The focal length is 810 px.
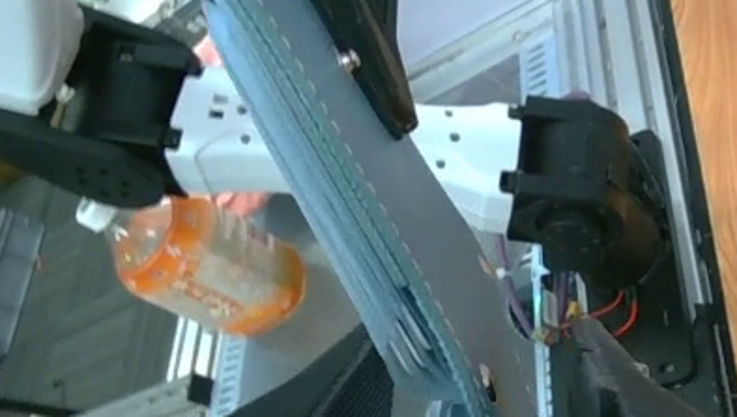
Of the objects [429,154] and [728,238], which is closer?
[429,154]

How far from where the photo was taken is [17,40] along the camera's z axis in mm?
402

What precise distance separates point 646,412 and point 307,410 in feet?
0.133

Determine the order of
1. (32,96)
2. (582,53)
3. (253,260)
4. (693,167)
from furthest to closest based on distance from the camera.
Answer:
(253,260) → (582,53) → (693,167) → (32,96)

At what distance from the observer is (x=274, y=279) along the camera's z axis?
76.4cm

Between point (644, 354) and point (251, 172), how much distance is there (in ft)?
0.877

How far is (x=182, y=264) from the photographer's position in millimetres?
709

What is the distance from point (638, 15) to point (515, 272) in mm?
242

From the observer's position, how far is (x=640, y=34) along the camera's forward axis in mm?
639

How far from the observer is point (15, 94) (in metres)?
0.435

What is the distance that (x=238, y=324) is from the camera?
2.547 feet

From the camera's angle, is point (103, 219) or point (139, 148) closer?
point (139, 148)

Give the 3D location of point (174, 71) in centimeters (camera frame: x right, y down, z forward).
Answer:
(-10.4, -7.5, 47.3)

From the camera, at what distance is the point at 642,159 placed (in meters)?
0.555

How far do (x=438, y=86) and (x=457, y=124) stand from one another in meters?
0.343

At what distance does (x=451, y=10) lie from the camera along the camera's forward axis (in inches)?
30.91

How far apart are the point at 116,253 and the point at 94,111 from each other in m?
0.290

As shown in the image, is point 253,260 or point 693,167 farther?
point 253,260

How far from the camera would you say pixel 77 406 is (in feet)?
9.077

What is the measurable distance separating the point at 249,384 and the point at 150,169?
368mm

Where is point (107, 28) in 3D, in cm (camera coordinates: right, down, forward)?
(-13.8, -9.7, 47.1)

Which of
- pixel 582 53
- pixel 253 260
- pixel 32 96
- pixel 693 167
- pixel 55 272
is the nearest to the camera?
pixel 32 96

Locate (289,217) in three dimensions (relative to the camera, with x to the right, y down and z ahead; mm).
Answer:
(-78, 10, 863)
